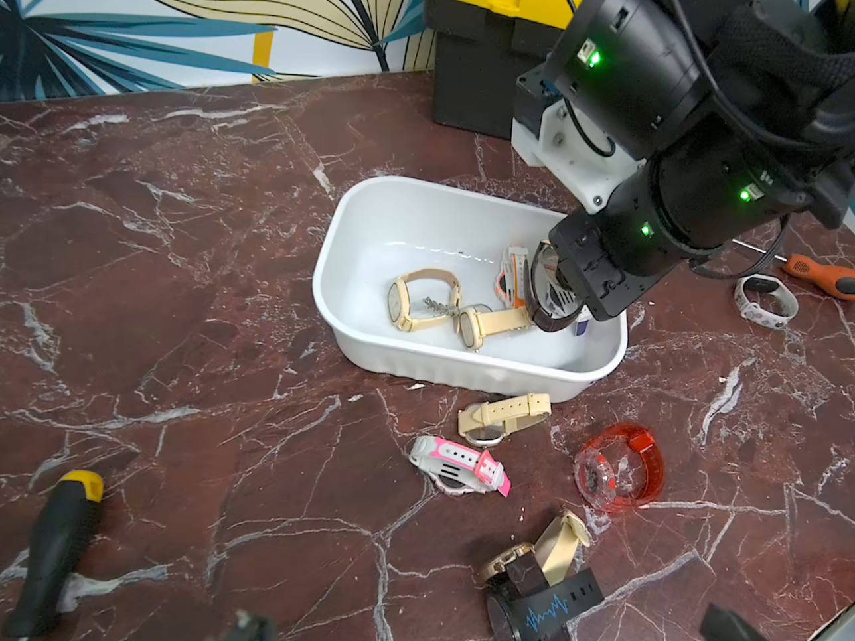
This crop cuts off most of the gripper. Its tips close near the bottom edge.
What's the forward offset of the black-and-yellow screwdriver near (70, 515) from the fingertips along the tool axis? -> It's 14.1 centimetres.
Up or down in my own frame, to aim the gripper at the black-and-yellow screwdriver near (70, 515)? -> You'd move down.
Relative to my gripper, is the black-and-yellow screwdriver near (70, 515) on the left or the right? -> The answer is left.
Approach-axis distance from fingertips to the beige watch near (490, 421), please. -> The beige watch near (490, 421): 22.8 centimetres.
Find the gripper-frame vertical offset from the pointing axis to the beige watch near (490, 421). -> Shift 9.3 centimetres down.
